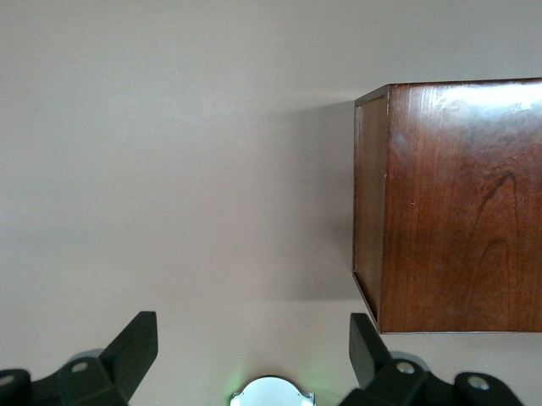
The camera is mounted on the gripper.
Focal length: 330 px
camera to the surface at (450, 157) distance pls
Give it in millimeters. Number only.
416

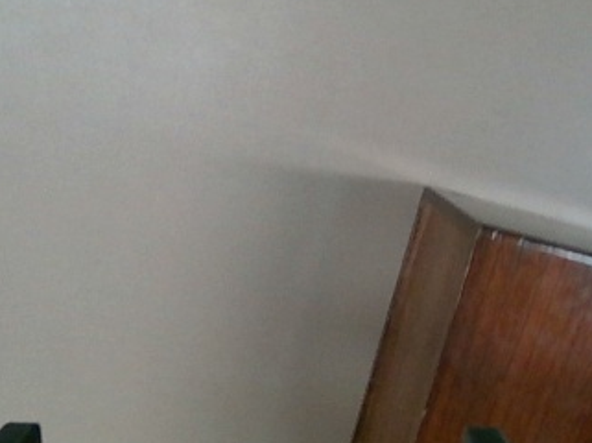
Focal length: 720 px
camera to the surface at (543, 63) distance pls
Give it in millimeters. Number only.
589

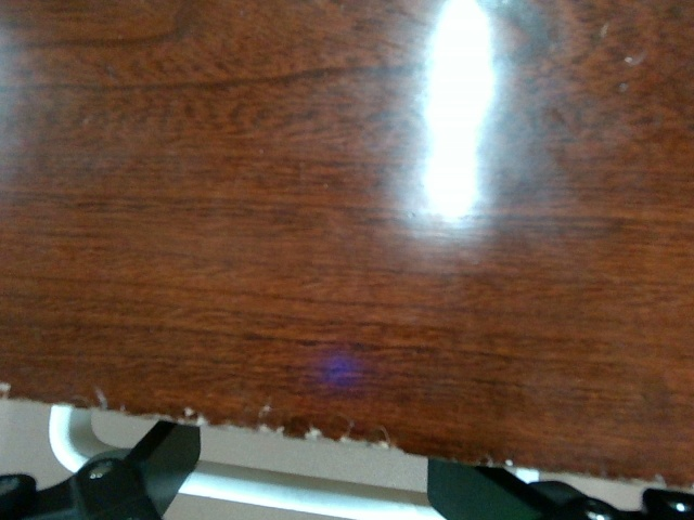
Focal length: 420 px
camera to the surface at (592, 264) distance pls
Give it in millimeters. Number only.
92

